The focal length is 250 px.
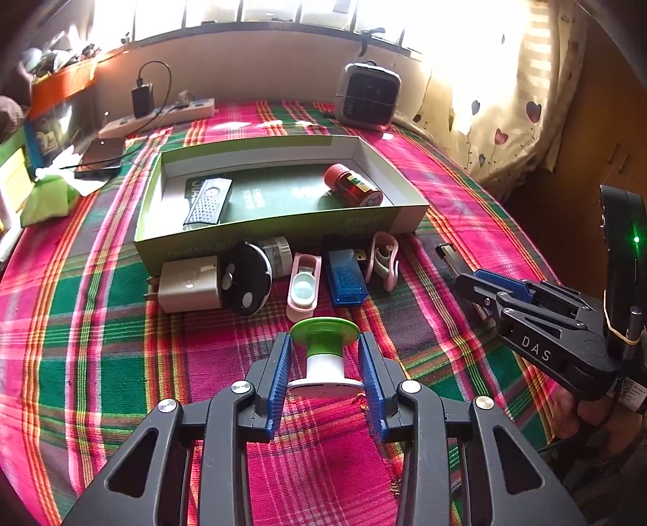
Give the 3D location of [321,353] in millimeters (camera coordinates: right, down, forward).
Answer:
(0, 34, 105)

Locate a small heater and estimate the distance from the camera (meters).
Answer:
(370, 97), 0.377 meters

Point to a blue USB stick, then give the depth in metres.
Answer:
(344,275), 0.168 metres

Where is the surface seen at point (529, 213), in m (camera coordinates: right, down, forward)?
(0.822, -0.247, 0.717)

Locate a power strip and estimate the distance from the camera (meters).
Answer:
(162,115), 0.332 meters

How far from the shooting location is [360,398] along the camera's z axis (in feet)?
0.432

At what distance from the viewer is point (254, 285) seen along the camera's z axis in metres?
0.140

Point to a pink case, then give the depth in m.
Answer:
[303,287], 0.148 m

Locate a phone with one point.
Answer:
[101, 156]

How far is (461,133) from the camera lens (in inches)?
20.24

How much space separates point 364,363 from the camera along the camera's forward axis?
0.098 metres

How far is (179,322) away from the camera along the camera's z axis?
0.140 m

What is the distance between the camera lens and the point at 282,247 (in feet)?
0.523

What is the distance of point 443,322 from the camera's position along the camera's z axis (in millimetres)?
175

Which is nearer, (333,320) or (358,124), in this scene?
(333,320)

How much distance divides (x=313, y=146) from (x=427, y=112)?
52.6cm

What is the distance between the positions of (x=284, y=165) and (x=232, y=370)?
0.233 meters

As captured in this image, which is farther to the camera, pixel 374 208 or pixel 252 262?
pixel 374 208

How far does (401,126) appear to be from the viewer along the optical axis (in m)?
0.517

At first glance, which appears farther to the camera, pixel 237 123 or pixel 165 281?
pixel 237 123

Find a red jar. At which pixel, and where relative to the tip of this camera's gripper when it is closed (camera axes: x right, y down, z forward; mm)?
(352,186), offset (27, -115, 85)

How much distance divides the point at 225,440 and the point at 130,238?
0.204m

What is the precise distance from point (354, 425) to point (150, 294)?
0.506ft
